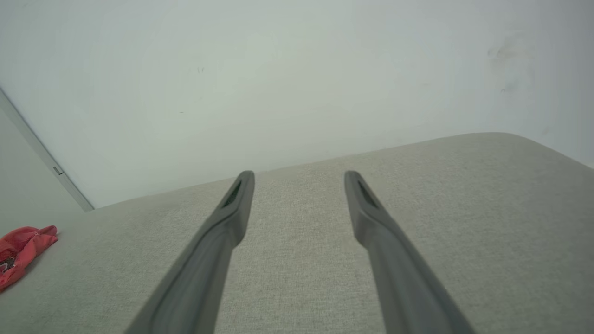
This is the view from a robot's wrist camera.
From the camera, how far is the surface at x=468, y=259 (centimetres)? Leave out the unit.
22
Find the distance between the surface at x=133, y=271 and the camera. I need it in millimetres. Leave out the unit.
321
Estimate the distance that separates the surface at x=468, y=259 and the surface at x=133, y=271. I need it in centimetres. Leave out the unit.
42
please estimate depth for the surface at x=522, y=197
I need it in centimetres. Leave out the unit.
27
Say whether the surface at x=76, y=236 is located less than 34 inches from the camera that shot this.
yep
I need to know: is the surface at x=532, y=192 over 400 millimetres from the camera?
nope
